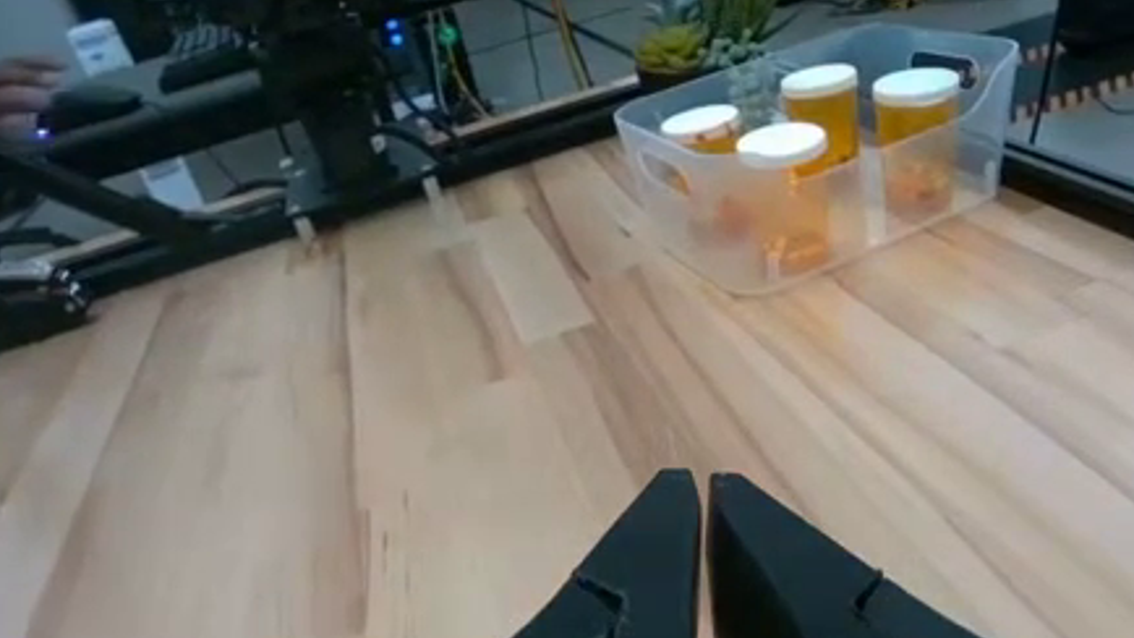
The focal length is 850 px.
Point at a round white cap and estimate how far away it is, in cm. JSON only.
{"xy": [915, 87], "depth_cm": 45.8}
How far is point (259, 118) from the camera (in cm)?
103.1
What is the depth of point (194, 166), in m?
1.05
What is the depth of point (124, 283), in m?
0.66
